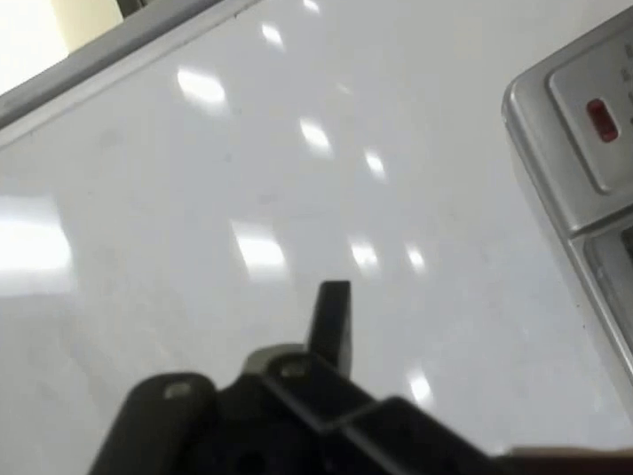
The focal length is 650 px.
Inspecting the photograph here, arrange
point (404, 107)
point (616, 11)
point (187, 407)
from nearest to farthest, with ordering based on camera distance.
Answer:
1. point (187, 407)
2. point (616, 11)
3. point (404, 107)

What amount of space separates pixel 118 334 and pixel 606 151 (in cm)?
54.3

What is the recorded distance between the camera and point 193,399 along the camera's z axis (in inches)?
4.30

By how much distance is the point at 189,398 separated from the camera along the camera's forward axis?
0.11m

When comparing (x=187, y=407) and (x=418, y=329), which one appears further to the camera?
(x=418, y=329)

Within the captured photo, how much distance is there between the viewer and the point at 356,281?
0.60 meters

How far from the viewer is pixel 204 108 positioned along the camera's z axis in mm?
647

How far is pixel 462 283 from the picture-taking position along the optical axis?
1.878 feet

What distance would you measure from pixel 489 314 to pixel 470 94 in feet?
0.64

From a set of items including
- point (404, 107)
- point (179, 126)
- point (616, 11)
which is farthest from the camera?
point (179, 126)

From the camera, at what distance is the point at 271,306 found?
638 millimetres

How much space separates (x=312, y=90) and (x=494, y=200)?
196mm

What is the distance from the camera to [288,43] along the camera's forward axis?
0.61 m

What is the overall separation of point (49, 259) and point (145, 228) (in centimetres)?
11.8

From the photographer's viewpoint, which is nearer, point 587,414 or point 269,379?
point 269,379

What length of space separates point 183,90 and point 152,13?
0.249 feet

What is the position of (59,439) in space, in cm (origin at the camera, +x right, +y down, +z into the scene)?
(-26.2, 20.9, 72.8)

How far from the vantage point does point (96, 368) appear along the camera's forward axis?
27.89 inches

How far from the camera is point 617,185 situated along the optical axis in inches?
11.20

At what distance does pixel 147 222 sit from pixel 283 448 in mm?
585

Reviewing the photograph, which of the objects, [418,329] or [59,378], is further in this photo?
[59,378]

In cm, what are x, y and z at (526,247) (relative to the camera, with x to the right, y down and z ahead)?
(18.1, 0.9, 54.7)

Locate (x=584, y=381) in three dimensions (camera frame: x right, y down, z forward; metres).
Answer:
(0.229, 0.124, 0.534)
